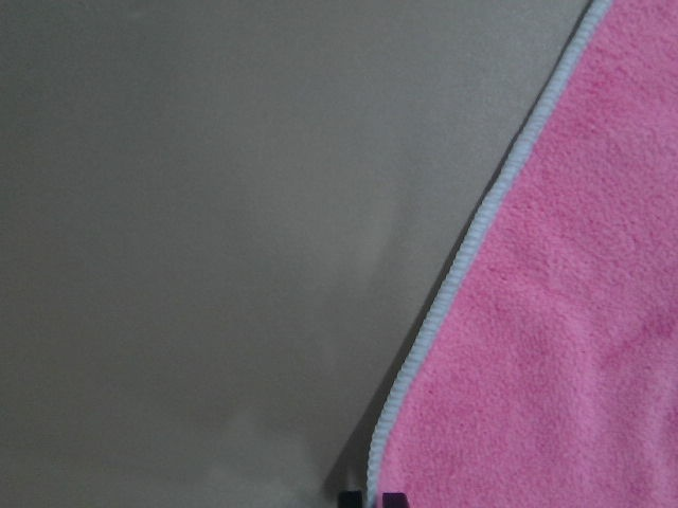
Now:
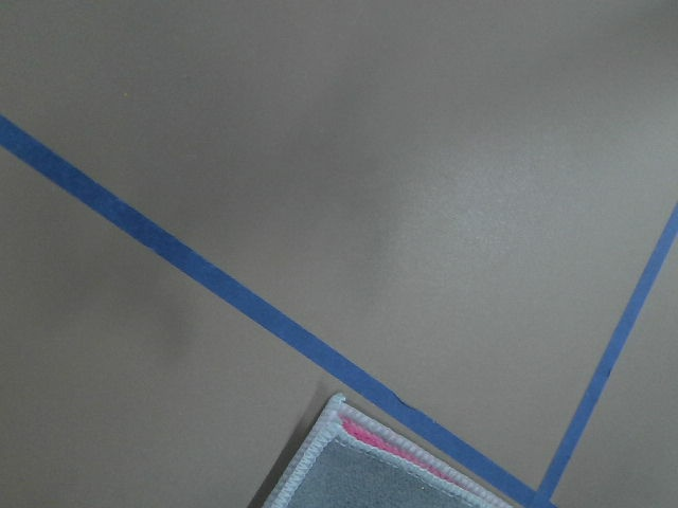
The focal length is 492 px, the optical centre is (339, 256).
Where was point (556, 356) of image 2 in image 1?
out of view
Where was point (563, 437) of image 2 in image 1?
out of view
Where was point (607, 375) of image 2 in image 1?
out of view
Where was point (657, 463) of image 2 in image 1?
out of view
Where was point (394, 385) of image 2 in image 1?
out of view
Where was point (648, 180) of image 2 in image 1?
out of view
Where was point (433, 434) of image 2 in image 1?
out of view
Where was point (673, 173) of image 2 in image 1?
out of view
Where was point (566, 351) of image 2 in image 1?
out of view
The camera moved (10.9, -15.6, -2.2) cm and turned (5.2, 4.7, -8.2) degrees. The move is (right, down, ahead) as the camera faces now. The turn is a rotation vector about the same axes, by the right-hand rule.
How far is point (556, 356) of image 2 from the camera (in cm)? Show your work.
Match in image 1: out of view, so can't triangulate
Estimated depth ≈ 26.8 cm
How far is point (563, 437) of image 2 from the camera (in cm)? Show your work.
Match in image 1: out of view, so can't triangulate
Estimated depth ≈ 26.6 cm
